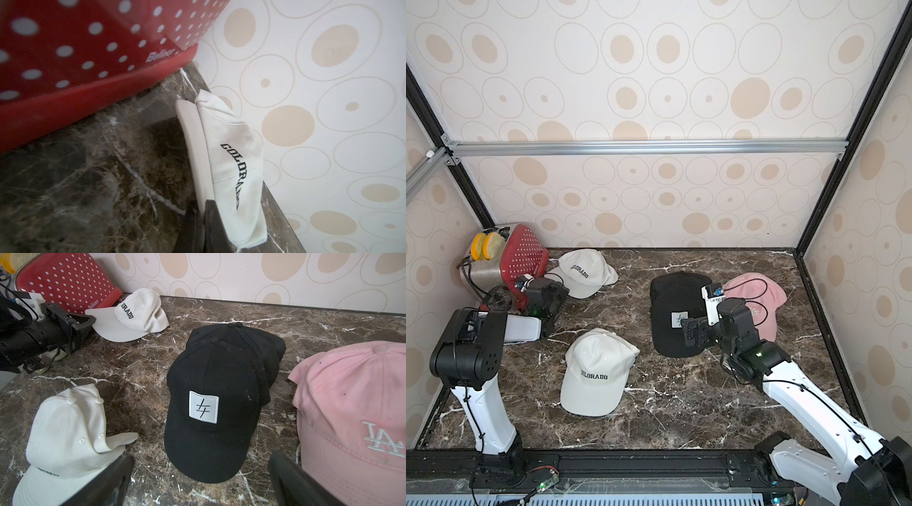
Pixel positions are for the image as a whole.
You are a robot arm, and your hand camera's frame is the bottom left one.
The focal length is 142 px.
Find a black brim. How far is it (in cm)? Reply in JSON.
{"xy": [201, 472], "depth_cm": 23.6}
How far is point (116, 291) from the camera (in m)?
0.558
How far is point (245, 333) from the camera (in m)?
0.261
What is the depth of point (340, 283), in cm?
37.1
